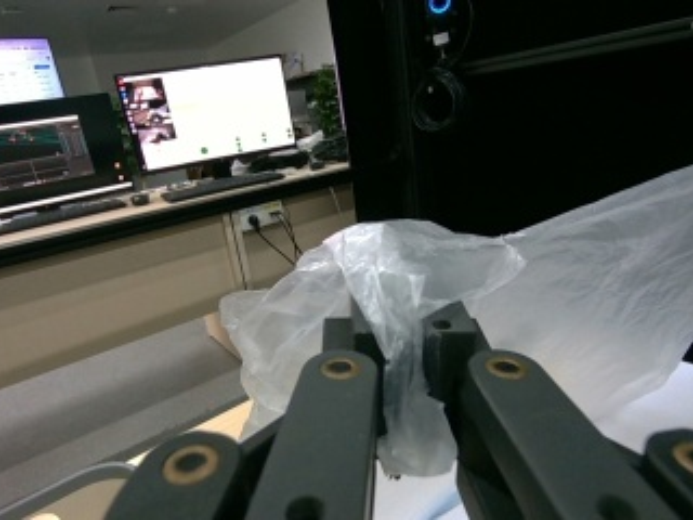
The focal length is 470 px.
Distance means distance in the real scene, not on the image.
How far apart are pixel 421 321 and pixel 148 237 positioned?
1.59 meters

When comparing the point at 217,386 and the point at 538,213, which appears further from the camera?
the point at 217,386

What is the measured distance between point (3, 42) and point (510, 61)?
4.28 metres

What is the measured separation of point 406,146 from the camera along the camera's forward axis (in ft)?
4.63

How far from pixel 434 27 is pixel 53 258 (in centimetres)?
125.8

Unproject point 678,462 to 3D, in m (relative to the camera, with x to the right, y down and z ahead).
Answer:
(0.039, 0.024, 0.054)

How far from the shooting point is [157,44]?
442.9cm

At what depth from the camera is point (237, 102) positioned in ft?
6.00

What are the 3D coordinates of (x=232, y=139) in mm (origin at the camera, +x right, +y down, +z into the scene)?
(-449, -476, 1869)

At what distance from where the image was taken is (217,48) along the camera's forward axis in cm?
507.3

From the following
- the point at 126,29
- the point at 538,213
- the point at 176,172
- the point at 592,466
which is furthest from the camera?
the point at 126,29

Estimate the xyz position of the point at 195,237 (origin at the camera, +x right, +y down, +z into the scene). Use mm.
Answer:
(-522, -79, 1641)

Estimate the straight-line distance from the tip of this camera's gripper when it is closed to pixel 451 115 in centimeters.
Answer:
124.2

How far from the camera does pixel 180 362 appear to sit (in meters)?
2.16

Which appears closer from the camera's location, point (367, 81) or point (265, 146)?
point (367, 81)

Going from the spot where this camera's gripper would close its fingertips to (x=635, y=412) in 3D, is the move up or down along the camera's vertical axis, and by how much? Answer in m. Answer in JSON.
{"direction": "down", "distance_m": 0.138}

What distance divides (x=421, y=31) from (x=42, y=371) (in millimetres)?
1486

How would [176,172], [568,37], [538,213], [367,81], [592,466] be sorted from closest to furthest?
1. [592,466]
2. [568,37]
3. [538,213]
4. [367,81]
5. [176,172]

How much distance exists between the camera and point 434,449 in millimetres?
89

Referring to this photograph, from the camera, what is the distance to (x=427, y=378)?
0.283ft

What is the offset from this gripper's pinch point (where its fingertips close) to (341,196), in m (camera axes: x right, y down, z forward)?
(-0.033, -0.270, 1.822)

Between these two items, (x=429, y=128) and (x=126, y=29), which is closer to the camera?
(x=429, y=128)

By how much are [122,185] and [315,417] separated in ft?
6.47

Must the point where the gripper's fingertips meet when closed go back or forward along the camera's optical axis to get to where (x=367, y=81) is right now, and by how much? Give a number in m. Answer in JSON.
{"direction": "forward", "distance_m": 1.265}

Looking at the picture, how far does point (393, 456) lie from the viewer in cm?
8.9

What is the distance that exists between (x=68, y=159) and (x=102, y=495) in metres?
1.67

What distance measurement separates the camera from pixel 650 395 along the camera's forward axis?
1.513 feet
